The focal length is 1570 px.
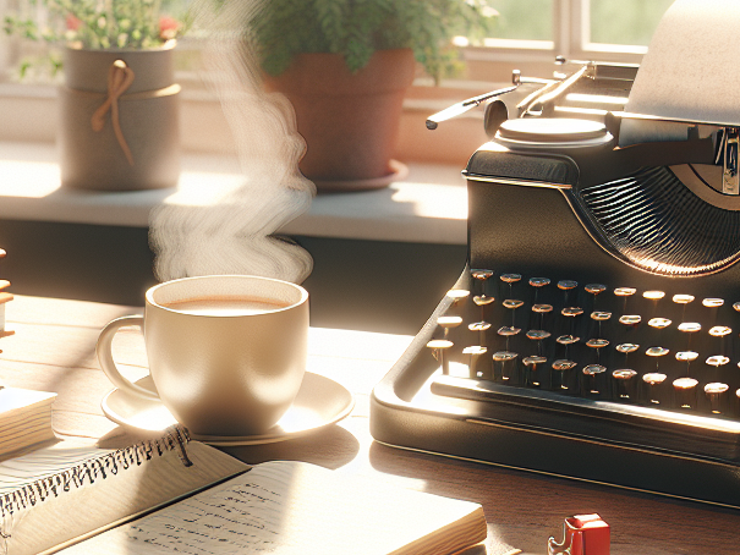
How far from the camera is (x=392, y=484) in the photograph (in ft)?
3.03

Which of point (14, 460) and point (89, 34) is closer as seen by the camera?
point (14, 460)

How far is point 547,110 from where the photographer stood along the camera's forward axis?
47.6 inches

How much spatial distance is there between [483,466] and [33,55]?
145cm

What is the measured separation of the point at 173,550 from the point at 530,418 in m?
0.27

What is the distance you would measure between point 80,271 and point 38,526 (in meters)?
1.13

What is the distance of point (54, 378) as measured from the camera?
3.85 feet

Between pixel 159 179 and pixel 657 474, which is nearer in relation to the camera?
pixel 657 474

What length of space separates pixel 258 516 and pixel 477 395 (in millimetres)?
210

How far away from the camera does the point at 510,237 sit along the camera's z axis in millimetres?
1108

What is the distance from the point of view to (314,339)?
1311mm

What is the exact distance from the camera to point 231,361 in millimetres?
973

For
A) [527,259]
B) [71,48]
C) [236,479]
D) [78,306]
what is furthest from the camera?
[71,48]

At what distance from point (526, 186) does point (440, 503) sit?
32 centimetres

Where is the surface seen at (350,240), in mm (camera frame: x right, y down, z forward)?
(-23, -43, 1806)

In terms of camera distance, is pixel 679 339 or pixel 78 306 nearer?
pixel 679 339

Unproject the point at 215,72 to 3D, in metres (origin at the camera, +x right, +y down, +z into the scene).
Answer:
(-0.21, -0.28, 2.09)

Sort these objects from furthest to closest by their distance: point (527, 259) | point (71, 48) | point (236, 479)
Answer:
point (71, 48) > point (527, 259) > point (236, 479)

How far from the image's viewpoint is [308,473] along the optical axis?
2.95 ft

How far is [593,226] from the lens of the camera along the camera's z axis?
3.54 ft

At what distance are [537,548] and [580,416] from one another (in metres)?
0.12

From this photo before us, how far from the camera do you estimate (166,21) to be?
1961 millimetres

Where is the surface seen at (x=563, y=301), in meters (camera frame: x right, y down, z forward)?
(0.13, 0.02, 1.07)
